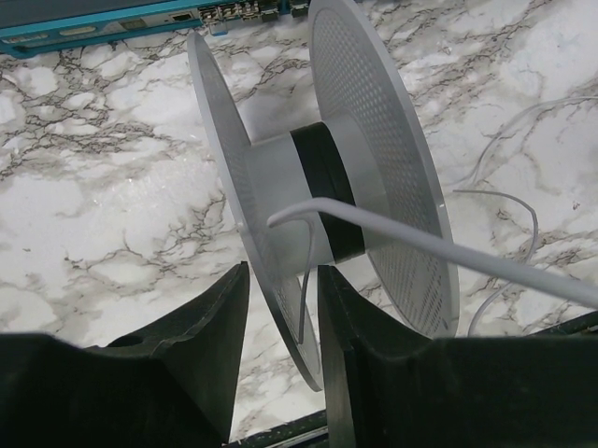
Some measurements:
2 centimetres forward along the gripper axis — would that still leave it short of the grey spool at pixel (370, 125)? yes
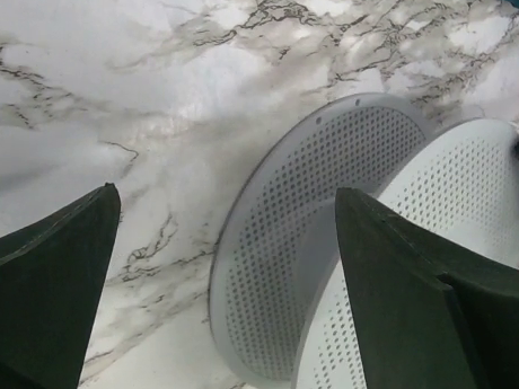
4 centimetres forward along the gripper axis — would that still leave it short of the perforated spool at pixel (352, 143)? yes
